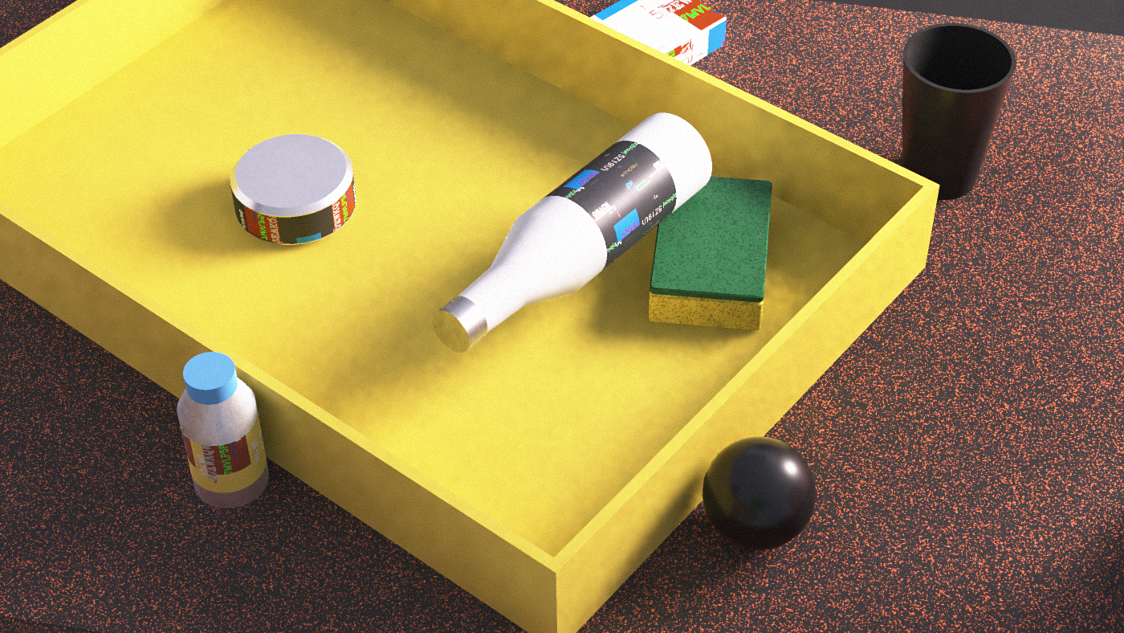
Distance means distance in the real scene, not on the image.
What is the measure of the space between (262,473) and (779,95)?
0.51 m

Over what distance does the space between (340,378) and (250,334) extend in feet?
0.24

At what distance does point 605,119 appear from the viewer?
4.668ft

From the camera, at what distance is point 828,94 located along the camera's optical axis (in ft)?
4.74

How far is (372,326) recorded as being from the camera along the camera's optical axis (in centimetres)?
127.7

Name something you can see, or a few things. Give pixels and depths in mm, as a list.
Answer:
- ball (759, 492): 1104 mm
- bottle (221, 433): 1126 mm

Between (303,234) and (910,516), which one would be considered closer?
(910,516)

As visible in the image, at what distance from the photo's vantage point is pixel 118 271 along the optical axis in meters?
1.32

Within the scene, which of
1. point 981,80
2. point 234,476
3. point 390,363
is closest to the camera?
point 234,476

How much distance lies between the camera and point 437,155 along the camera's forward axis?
54.97 inches

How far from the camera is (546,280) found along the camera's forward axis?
1.19 meters

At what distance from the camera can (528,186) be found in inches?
54.00

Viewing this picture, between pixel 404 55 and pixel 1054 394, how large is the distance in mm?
559

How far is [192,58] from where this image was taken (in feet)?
4.85

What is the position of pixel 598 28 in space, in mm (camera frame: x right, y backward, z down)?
(26, -1382, -206)

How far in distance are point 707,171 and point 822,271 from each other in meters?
0.11

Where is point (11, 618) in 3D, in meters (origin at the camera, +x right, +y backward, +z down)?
(-0.320, -1.121, 0.175)

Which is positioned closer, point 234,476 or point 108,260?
point 234,476
